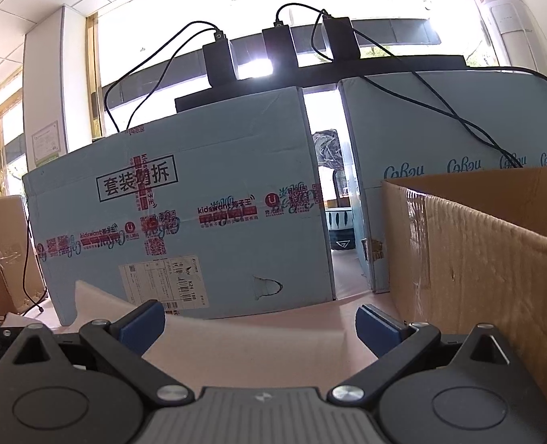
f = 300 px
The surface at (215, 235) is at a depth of 0.372 meters.
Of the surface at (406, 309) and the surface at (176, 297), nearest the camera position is the surface at (406, 309).
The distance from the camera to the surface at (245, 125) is 0.348 meters.
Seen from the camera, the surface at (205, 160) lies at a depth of 0.359 meters.
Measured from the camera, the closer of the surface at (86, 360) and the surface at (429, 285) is the surface at (86, 360).
